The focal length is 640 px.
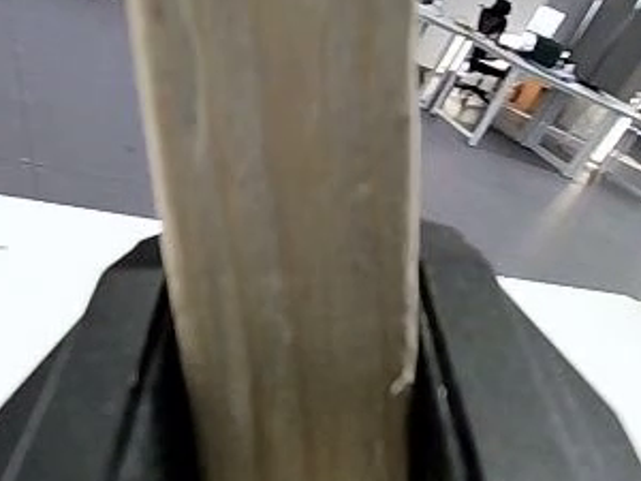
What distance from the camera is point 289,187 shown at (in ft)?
0.193

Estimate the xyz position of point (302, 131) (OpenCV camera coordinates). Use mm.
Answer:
(-2, -10, 58)

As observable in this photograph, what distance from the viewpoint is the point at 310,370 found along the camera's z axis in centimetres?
6.4

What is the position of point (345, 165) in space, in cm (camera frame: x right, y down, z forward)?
(0.2, -0.7, 5.8)

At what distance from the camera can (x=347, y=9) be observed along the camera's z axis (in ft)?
0.182

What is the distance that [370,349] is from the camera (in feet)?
0.207

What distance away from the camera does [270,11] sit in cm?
5.6

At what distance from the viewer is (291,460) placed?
68 mm

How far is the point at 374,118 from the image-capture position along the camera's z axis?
5.7 centimetres

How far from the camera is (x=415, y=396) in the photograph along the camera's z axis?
65 millimetres

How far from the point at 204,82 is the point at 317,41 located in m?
0.011

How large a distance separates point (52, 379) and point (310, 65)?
3.7cm

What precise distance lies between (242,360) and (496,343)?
0.98 inches

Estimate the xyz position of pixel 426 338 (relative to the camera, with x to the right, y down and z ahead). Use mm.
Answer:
(11, 10, 66)

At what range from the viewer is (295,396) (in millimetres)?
65
